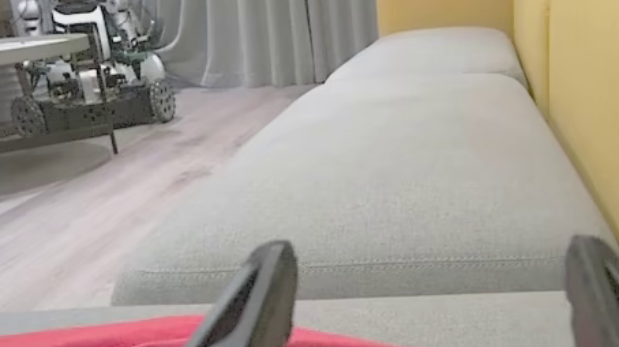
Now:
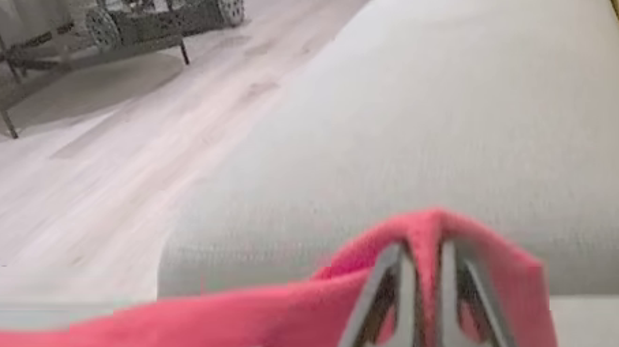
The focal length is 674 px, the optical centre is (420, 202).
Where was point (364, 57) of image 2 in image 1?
[312, 126]
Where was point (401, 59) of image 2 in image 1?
[348, 126]
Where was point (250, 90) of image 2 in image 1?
[181, 177]
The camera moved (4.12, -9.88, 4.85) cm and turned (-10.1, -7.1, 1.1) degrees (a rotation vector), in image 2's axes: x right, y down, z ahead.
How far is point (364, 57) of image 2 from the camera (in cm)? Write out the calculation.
In image 1: (312, 126)
Lens distortion: small
With the camera's turn undone = (312, 126) rotated by (10.1, 7.1, -1.1) degrees = (392, 5)
Parallax in y = 5 - 57 = -52 px
Pixels from centre = 5 - 202 = -197 px
Depth = (focal length * move down - pixels from centre * move ahead) / parallax = (674 * (-9.88) - (-197) * 4.85) / (-52) = (-6659.12 - (-955.45)) / (-52) = -5703.67 / (-52) = 109.7 cm
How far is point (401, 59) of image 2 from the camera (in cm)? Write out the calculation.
In image 1: (348, 126)
Lens distortion: small
With the camera's turn undone = (348, 126) rotated by (10.1, 7.1, -1.1) degrees = (428, 3)
Parallax in y = 3 - 59 = -56 px
Pixels from centre = 3 - 202 = -199 px
Depth = (focal length * move down - pixels from centre * move ahead) / parallax = (674 * (-9.88) - (-199) * 4.85) / (-56) = (-6659.12 - (-965.15)) / (-56) = -5693.97 / (-56) = 101.7 cm
